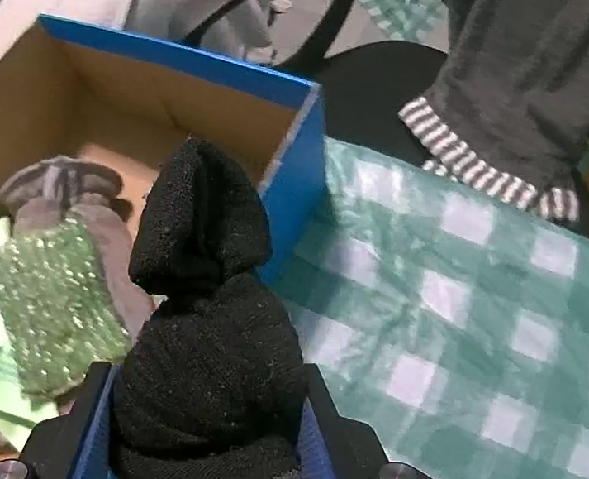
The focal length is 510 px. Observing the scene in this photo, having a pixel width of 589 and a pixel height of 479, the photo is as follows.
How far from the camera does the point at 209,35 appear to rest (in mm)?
1110

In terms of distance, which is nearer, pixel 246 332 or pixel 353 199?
pixel 246 332

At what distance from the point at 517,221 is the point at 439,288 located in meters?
0.077

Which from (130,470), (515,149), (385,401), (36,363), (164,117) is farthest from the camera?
(515,149)

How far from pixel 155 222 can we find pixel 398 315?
0.248 m

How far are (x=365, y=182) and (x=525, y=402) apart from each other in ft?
0.605

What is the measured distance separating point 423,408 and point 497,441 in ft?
0.180

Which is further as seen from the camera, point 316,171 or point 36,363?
point 316,171

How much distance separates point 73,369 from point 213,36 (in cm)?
101.2

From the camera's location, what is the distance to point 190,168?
9.8 cm

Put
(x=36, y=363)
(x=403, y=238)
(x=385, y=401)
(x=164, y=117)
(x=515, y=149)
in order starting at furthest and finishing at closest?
(x=515, y=149) > (x=164, y=117) > (x=403, y=238) > (x=385, y=401) > (x=36, y=363)

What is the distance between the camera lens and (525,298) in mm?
316

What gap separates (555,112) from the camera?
0.528 m

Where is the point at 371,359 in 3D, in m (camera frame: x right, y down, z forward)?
(0.049, 0.074, 0.310)

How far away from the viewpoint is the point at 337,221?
34.7cm

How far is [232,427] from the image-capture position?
3.61 inches

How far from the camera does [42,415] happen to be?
0.889 ft

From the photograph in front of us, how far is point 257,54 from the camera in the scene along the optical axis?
128.2 centimetres

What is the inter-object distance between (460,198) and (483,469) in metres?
0.180

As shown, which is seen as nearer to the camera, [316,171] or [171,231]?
[171,231]

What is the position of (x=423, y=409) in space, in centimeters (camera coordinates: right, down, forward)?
(8.2, 10.2, 29.6)

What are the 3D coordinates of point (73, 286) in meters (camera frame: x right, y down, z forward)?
(-0.134, 0.029, 0.288)

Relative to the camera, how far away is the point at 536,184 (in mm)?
549
